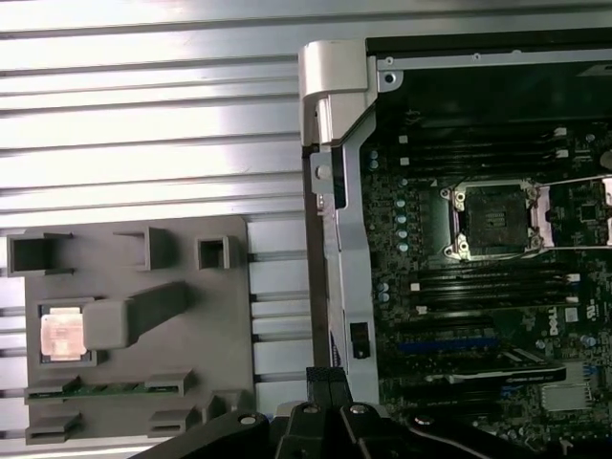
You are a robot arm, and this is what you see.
How much depth separates the point at (x=348, y=319) from the point at (x=240, y=57)? The point at (x=240, y=57) sits 6.9 inches further back.
Any idea how far the point at (x=83, y=294) is from the open motherboard socket near (x=492, y=218)? Somewhere around 15.8 inches.
what is distance of the open motherboard socket near (x=492, y=218) to the camera About 14.1 inches.
What is the distance between the camera and the point at (x=16, y=56)? That's 15.0 inches.
Quick one: depth of the point at (x=579, y=236)? Around 14.2 inches.
